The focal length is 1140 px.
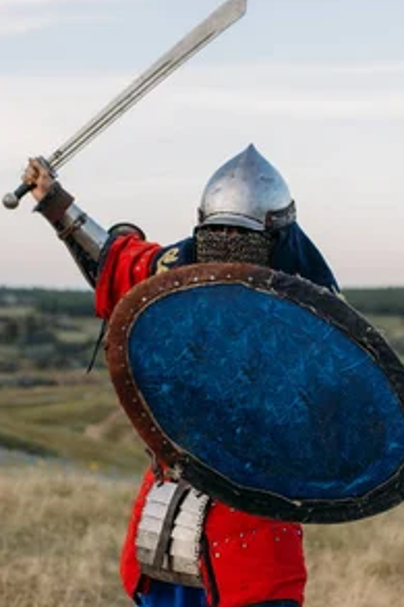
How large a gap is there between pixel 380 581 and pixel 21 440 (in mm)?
37027

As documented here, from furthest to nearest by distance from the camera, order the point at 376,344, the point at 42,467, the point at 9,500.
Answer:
the point at 42,467 → the point at 9,500 → the point at 376,344

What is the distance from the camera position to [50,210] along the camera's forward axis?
4242 mm

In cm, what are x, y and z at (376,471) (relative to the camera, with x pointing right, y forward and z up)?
(53, 339, -51)

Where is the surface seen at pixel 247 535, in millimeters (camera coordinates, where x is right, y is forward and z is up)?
(147, 3625, -748)

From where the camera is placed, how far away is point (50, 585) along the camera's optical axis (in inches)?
260

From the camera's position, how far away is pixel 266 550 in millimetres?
3584

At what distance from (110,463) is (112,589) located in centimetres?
3474

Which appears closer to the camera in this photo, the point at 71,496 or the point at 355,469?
the point at 355,469

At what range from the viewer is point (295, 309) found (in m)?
3.29

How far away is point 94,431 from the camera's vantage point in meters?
67.3

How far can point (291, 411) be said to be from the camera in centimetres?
341

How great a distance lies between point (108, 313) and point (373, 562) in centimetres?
473

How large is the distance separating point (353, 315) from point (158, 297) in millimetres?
594

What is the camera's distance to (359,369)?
329 cm

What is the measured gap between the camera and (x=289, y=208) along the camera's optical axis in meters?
3.79

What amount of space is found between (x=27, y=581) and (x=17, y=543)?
157cm

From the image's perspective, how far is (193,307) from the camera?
341 centimetres

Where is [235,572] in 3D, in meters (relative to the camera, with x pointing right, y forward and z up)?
(0.11, 3.59, -0.86)

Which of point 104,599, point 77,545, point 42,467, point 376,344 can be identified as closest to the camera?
point 376,344

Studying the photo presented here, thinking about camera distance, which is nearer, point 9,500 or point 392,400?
point 392,400

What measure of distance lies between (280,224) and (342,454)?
809mm

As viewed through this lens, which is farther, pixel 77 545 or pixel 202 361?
pixel 77 545
